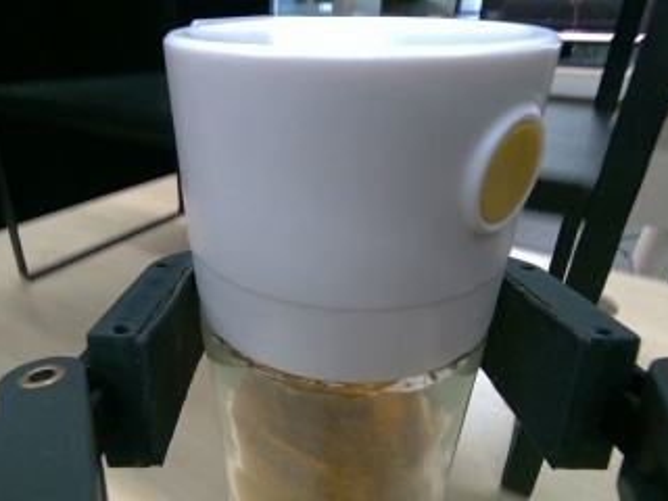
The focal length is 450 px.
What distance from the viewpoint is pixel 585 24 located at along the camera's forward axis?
1.39 m

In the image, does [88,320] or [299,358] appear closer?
[299,358]

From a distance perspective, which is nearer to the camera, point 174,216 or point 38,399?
point 38,399

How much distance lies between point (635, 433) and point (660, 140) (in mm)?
1259

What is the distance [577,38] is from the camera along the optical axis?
140.8 cm

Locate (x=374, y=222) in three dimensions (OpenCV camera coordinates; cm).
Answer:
(0.5, -0.4, 6.3)

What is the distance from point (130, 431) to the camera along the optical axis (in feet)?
0.23

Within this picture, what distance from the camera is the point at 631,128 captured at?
0.477 feet

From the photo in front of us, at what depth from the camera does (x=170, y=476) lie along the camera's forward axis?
204 millimetres

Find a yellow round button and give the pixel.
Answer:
[512, 172]

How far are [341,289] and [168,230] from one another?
0.41m

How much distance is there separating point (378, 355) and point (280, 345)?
0.01 meters

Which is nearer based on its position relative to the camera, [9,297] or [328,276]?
[328,276]

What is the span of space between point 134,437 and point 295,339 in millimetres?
31

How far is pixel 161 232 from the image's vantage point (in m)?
0.44

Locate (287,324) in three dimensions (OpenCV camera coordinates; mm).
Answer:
(-7, 12, 70)

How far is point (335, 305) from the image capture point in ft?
0.22

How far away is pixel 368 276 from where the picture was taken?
2.60 inches
